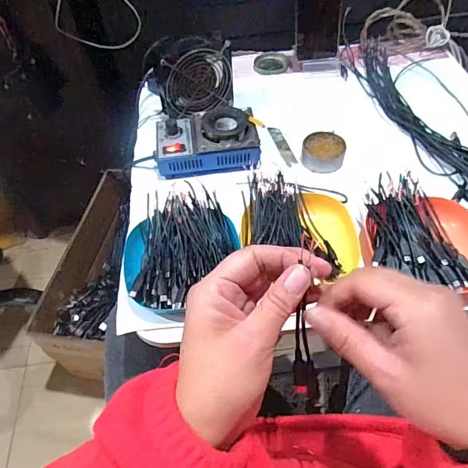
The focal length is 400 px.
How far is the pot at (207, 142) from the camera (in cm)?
59.3
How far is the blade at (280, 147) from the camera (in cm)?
62.8
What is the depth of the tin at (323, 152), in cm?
59.7
